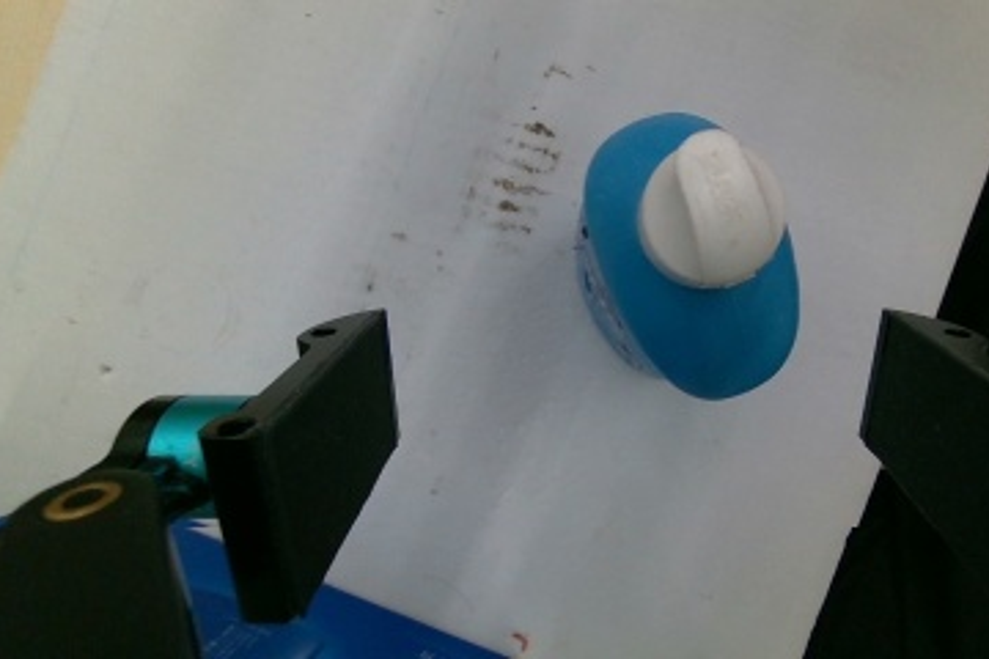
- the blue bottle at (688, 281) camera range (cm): 13.7
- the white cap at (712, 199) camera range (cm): 12.5
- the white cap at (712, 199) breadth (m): 0.032
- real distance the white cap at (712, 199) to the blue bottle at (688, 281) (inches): 0.8
